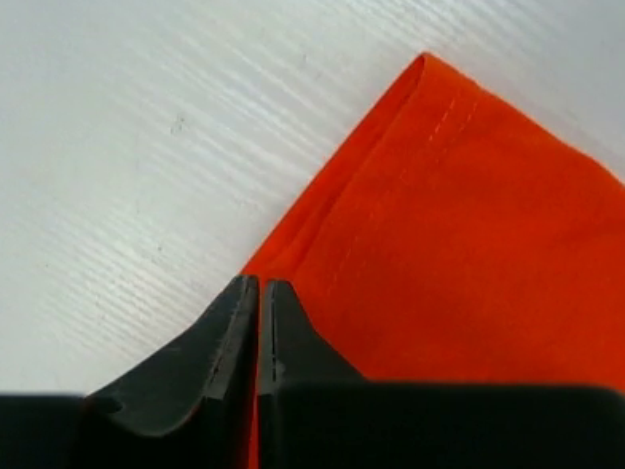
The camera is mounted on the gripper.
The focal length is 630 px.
> From fingertips to the orange-red cloth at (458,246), what's the distance? Measure in cm. Answer in a sentence.
The distance from the fingertips to the orange-red cloth is 7 centimetres.
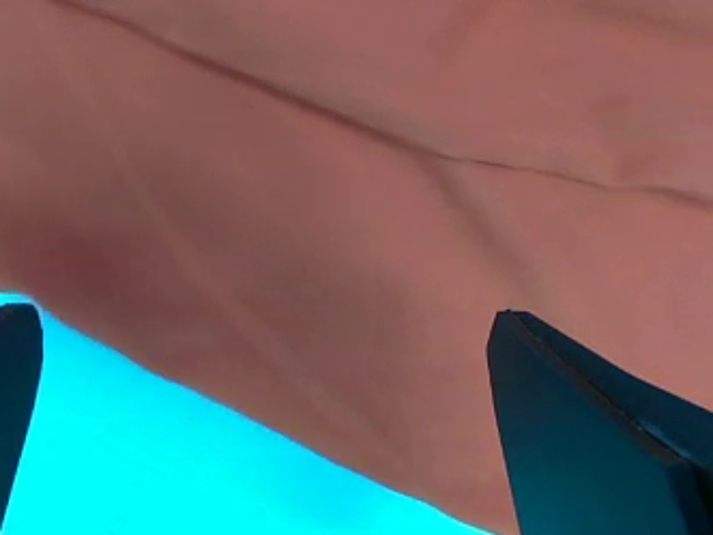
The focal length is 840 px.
> From fingertips to the cloth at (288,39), what's the distance? Measure in cm. Answer in a sentence.
The distance from the fingertips to the cloth is 6 centimetres.
